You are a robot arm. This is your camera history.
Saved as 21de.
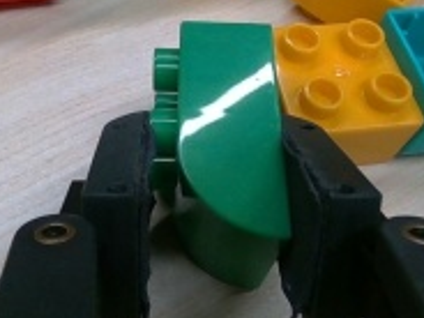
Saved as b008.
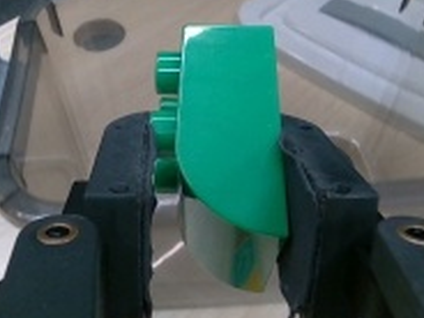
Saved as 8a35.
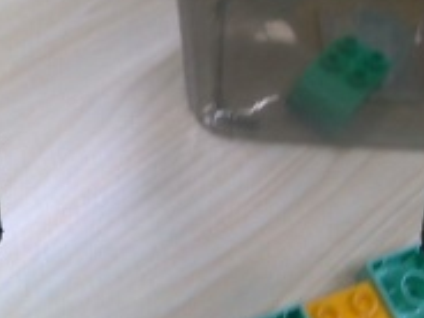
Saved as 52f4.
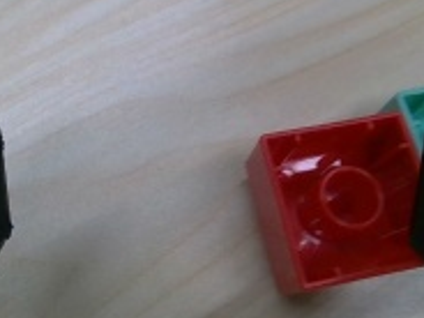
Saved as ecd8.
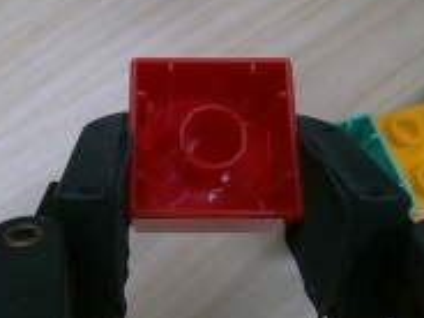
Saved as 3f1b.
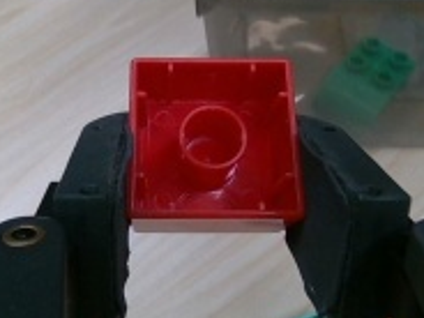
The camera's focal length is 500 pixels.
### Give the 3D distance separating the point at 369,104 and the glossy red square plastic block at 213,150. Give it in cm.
14.6

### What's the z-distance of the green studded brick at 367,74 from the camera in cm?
20.9

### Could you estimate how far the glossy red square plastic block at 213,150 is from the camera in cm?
10.7

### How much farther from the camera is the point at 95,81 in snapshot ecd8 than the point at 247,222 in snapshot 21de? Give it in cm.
9.7

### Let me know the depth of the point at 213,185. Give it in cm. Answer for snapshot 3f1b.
9.8

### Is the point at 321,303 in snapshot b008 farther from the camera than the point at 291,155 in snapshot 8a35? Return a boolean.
false

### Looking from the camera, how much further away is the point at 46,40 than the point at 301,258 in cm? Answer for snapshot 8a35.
5.7

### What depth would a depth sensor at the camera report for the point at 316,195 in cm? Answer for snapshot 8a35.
25.6

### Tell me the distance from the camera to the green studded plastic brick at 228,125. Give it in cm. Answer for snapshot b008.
11.0

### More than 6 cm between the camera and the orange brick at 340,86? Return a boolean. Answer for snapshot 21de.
true

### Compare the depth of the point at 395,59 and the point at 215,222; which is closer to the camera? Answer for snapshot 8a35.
point at 395,59

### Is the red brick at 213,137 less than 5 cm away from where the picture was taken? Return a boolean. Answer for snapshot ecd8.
false

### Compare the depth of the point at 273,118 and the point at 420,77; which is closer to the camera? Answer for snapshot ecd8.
point at 273,118

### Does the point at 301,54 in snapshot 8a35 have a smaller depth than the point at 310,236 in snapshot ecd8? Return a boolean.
false

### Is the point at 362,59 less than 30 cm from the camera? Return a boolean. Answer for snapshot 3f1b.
true

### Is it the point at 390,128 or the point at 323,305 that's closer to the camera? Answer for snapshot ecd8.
point at 323,305

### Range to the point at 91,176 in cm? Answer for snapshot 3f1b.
8.0

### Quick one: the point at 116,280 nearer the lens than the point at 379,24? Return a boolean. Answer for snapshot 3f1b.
true

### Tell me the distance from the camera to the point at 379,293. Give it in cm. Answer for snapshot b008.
7.5

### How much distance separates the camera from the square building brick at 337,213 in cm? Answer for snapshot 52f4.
10.7

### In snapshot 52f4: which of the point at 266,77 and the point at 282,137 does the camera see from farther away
point at 266,77

